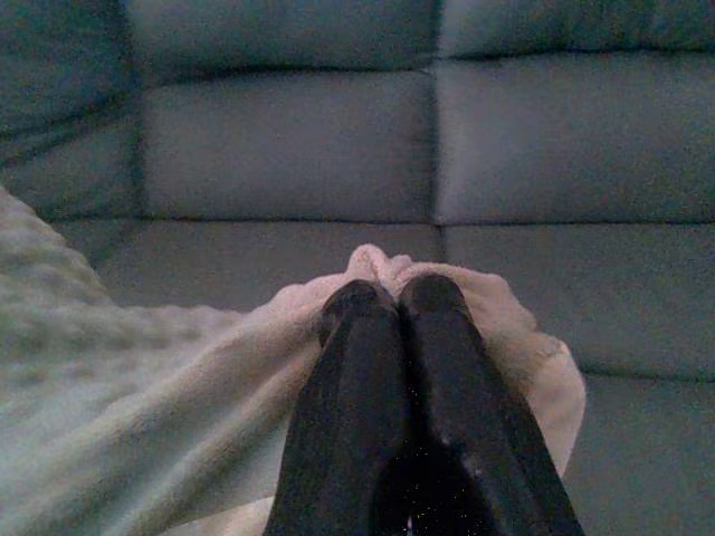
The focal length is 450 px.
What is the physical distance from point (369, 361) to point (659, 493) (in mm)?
464

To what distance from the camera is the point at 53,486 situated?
8.3cm

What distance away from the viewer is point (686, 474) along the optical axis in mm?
410

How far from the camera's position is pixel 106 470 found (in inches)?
3.36

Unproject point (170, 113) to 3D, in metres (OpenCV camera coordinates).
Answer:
(-0.344, -0.273, 0.831)

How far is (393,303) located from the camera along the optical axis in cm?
9.2

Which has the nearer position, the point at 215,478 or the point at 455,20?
the point at 215,478

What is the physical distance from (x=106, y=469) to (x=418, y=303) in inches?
2.60

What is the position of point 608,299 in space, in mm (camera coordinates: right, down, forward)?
(325, 48, 595)

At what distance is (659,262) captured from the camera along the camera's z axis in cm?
66.5

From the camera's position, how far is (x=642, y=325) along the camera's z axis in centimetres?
55.7

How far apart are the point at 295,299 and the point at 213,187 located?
0.76 metres

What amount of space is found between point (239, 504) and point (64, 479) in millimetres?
32

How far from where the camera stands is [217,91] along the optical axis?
2.674ft

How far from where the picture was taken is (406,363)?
0.07 meters

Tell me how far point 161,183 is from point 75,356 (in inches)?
31.45

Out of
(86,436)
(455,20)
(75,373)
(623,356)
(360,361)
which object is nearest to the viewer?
(360,361)

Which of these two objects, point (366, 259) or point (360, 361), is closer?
point (360, 361)

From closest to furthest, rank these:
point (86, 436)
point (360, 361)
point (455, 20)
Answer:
1. point (360, 361)
2. point (86, 436)
3. point (455, 20)

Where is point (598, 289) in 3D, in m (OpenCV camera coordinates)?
(0.321, 0.036, 0.613)

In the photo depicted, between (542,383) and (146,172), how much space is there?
0.89 metres

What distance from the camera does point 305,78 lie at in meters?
0.79

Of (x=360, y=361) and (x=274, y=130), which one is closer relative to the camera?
(x=360, y=361)
